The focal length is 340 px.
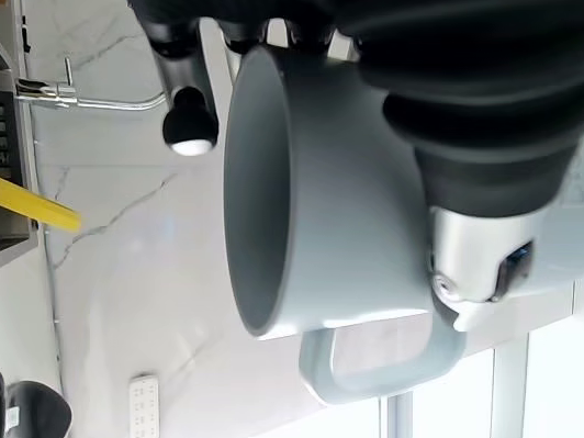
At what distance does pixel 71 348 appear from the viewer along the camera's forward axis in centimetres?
81.9

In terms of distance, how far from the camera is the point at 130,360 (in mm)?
874

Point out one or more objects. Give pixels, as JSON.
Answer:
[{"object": "mug", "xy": [323, 198]}]

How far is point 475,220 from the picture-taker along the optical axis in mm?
67

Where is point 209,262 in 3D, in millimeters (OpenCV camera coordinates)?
(-229, 122, 964)

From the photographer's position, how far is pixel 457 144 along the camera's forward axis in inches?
2.20

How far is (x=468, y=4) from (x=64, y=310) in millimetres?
971

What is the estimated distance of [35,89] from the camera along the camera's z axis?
0.666m

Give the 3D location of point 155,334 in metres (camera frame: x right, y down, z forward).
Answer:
(-0.351, 0.298, 0.900)

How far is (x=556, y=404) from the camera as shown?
176.5cm

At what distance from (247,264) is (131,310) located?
33.68 inches

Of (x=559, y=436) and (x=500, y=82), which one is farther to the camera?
(x=559, y=436)

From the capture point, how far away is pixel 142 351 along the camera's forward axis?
0.886 m

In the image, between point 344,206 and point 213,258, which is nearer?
point 344,206

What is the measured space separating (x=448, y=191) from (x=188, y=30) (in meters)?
0.085

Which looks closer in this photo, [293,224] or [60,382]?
[293,224]

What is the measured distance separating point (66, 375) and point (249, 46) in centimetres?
96.2

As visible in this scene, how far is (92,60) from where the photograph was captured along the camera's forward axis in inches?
33.15
